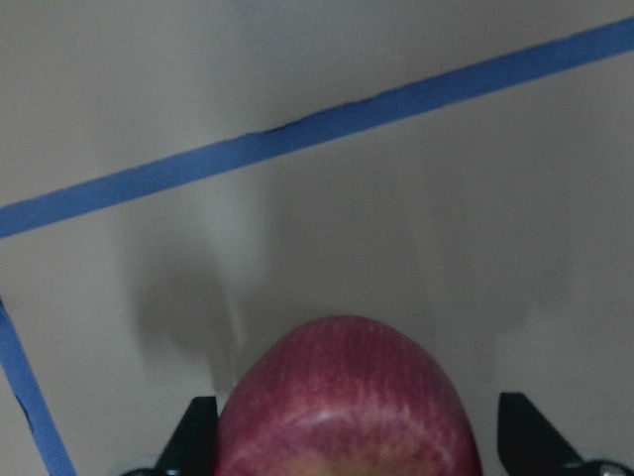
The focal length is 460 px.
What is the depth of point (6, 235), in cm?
15.5
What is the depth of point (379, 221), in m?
0.154
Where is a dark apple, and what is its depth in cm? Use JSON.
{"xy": [347, 399], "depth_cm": 12.5}
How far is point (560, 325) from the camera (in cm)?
15.8
